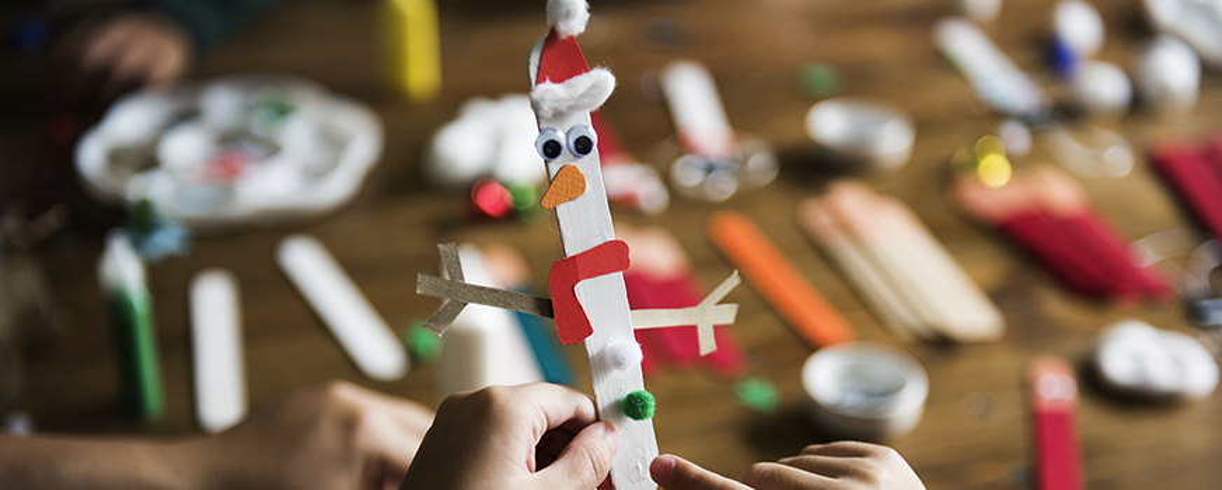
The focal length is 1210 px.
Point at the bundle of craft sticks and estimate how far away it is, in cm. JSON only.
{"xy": [1061, 233], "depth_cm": 62.0}
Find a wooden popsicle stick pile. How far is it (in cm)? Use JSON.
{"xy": [898, 266], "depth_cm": 59.6}
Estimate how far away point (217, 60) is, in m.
0.783
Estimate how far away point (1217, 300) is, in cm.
58.2
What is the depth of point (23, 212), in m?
0.615
